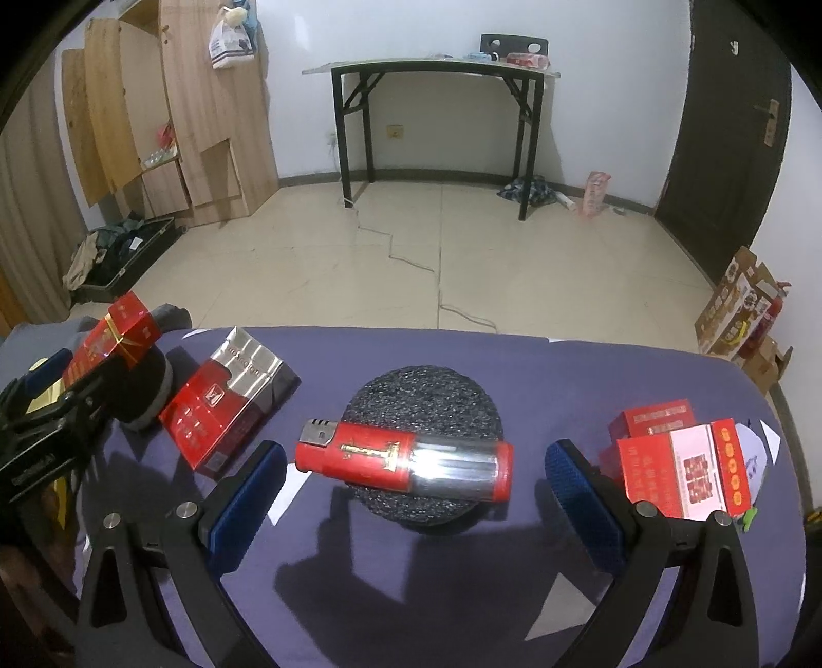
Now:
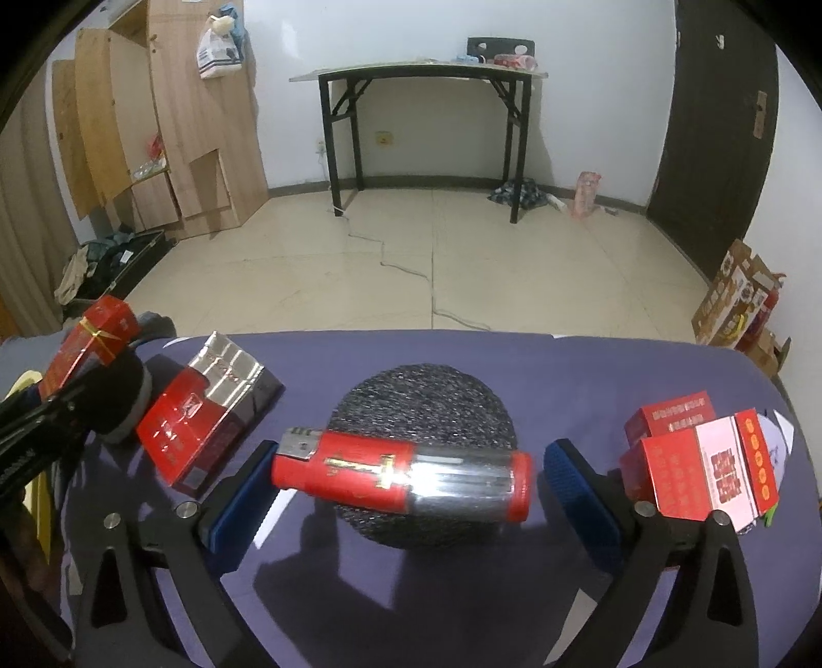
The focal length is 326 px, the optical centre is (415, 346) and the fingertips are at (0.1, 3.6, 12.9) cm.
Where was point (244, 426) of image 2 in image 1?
[263, 414]
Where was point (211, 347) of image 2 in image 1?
[232, 341]
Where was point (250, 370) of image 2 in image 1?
[270, 364]
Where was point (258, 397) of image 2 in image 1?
[276, 389]
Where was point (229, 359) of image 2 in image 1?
[250, 353]
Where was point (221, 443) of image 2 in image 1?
[242, 429]
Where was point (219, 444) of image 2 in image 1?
[240, 430]
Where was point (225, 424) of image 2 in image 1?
[246, 412]
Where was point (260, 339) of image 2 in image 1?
[273, 333]
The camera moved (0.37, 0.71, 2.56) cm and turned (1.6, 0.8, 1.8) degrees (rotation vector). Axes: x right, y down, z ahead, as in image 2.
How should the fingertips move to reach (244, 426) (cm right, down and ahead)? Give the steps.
Match in image 1: (263, 414)
Lens distortion: too large to triangulate
Depth ≈ 14.9 cm
Right of the camera ≈ -8.8 cm
Down from the camera ≈ 4.2 cm
Offset = (right, down, depth) - fingertips = (-8.8, 4.2, 14.9) - (0.1, 3.6, 12.9) = (-8.9, 0.6, 2.0) cm
Is that point where the fingertips would close? no
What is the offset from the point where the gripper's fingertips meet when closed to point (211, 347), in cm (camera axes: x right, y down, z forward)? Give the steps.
Match in image 1: (232, 341)
Lens distortion: too large to triangulate
Depth ≈ 16.0 cm
Right of the camera ≈ -11.6 cm
Down from the camera ≈ 0.1 cm
Offset = (right, down, depth) - fingertips = (-11.6, 0.1, 16.0) - (0.1, 3.6, 12.9) = (-11.7, -3.5, 3.1) cm
Is that point where the fingertips would close? no
